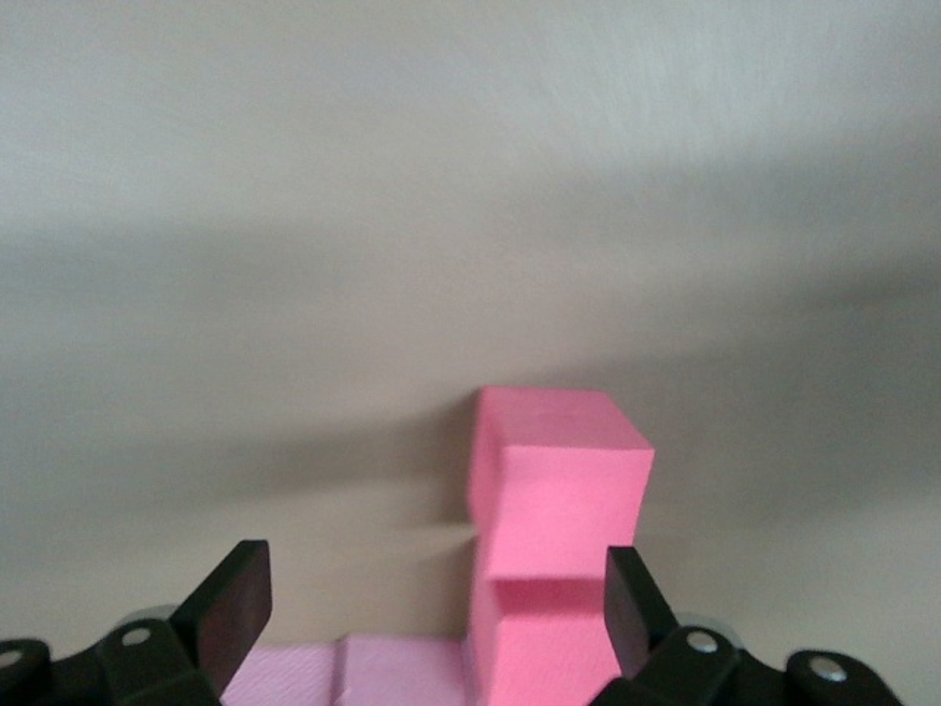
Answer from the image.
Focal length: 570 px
quick check: the pink block at [560, 464] left or right of the tool tip

right

How far is the pink block at [560, 464] displaced vertically from the end effector's aim, in the end effector frame, in millimeters? Leave out the unit. Count up as positive.

+17

